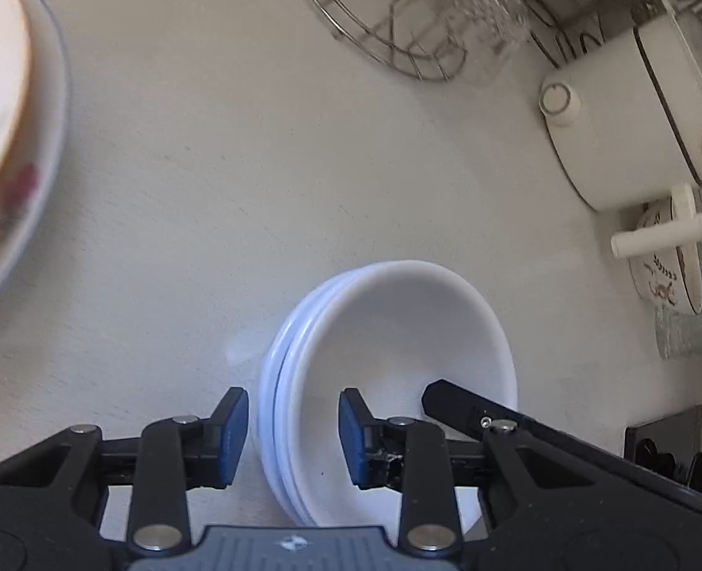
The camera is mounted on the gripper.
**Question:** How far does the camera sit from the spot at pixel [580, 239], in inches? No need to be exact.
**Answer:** 17 in

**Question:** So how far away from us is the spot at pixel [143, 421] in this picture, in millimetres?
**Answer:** 167 mm

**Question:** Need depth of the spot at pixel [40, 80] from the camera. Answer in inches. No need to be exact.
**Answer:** 5 in

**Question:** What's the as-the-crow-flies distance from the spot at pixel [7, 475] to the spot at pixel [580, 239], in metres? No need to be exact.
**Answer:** 0.47 m

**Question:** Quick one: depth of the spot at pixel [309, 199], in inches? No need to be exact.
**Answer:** 9 in

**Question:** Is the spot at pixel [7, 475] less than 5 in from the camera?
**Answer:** yes

